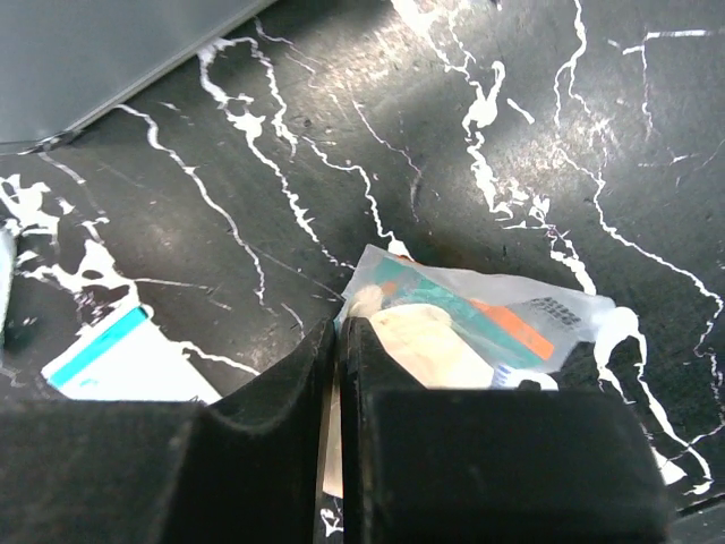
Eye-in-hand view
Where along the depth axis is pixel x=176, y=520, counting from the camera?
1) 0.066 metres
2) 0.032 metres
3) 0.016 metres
2) 0.032 metres

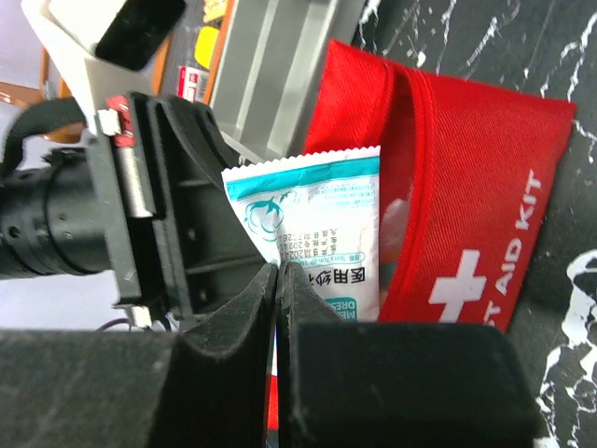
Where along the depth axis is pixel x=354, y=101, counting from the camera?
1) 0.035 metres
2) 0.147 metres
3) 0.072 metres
2) 0.147 metres

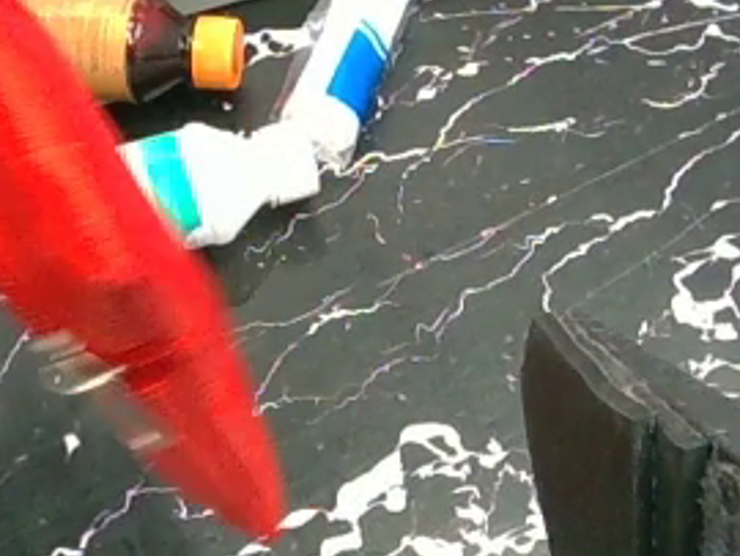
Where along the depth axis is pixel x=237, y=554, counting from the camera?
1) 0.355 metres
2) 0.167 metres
1) 0.355 metres

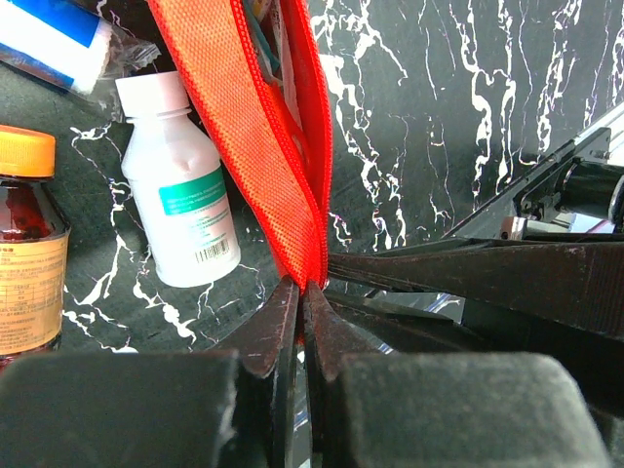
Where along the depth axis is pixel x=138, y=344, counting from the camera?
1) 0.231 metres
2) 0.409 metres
1) 0.231 metres

